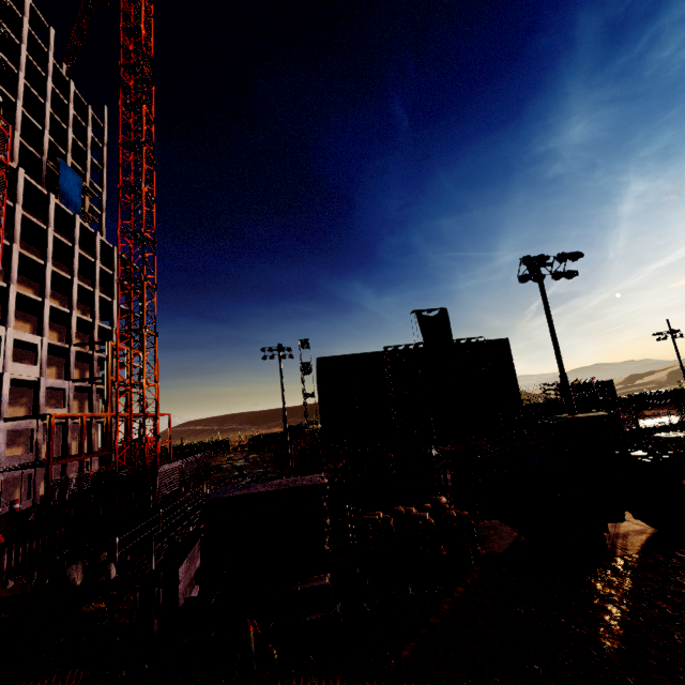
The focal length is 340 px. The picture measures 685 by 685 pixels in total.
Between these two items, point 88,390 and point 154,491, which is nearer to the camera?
point 154,491

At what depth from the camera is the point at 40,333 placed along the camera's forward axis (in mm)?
33844

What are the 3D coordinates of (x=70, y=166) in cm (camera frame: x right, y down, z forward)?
(-3723, -2406, 4681)

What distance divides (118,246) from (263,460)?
2928cm

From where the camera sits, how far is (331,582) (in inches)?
416

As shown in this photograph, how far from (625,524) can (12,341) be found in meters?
44.1

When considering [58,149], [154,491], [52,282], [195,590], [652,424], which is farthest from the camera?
[58,149]

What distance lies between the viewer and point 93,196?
4988 centimetres

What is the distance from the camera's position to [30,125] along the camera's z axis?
41.8 meters

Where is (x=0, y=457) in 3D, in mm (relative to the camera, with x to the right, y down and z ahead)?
(-28019, 9427, 28062)

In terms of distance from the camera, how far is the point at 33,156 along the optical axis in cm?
4147

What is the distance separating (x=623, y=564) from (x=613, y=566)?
0.33 metres

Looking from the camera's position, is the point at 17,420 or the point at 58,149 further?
the point at 58,149

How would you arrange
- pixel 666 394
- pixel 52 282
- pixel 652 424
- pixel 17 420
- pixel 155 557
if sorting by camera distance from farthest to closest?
pixel 666 394
pixel 52 282
pixel 652 424
pixel 17 420
pixel 155 557

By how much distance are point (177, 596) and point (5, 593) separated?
17854 millimetres

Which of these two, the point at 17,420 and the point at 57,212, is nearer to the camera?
the point at 17,420

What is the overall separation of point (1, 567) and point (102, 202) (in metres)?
52.6

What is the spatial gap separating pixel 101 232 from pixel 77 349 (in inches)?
929

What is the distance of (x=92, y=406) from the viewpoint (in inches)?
1588

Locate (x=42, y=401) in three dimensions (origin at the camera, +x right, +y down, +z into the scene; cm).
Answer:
(-2884, 571, 3291)

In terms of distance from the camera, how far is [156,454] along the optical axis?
3188 cm

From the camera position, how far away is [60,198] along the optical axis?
41656 millimetres

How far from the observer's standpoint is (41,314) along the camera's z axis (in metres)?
34.2
